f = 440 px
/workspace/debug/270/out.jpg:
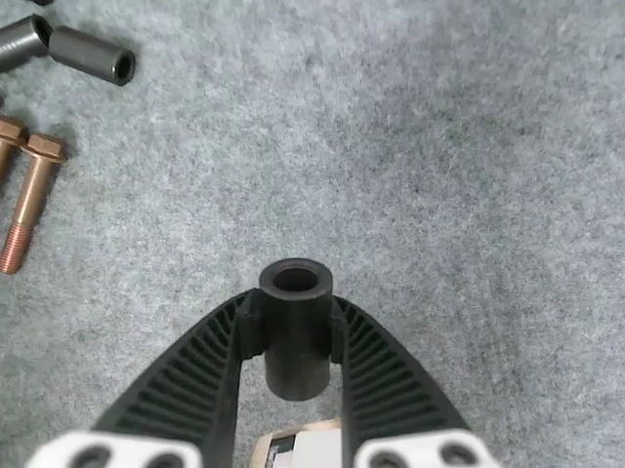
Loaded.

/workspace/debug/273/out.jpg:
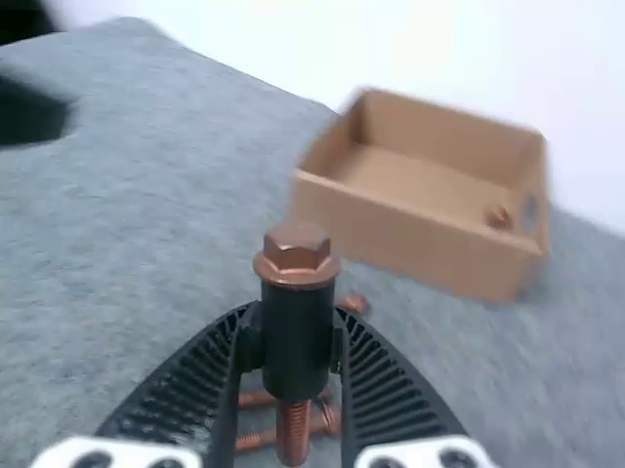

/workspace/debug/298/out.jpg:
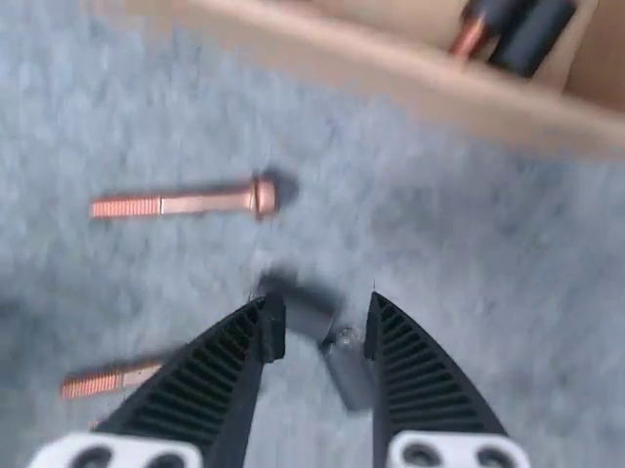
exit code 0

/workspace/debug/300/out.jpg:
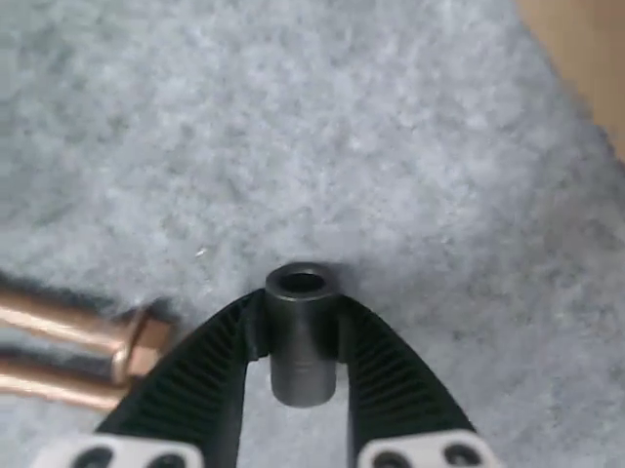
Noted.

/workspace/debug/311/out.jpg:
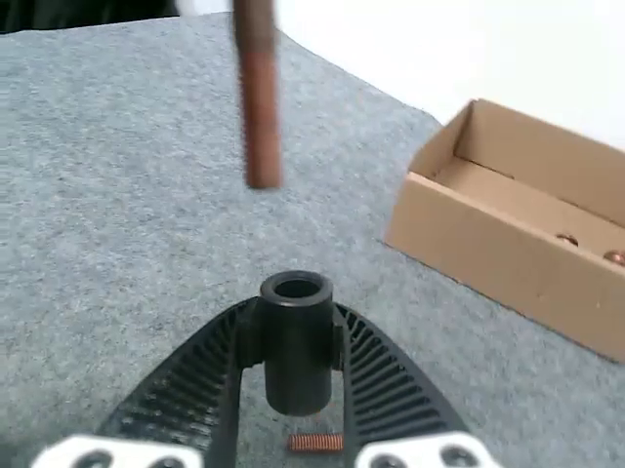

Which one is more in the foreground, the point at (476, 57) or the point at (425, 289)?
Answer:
point at (425, 289)
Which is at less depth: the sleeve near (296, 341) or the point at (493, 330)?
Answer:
sleeve near (296, 341)
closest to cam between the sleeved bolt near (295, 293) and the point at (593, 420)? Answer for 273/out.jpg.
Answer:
sleeved bolt near (295, 293)
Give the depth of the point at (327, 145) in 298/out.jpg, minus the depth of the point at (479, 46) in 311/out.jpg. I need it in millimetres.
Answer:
-289
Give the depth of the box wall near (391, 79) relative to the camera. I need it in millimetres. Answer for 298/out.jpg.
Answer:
129
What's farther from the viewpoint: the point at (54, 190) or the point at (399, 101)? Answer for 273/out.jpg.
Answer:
point at (399, 101)
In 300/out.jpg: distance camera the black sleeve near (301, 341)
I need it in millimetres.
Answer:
107
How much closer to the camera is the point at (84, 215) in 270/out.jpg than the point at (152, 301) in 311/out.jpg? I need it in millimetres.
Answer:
47
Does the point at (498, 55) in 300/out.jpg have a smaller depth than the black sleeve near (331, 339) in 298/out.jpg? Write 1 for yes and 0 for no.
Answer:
1
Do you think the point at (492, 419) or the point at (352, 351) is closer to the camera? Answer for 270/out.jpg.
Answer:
point at (352, 351)
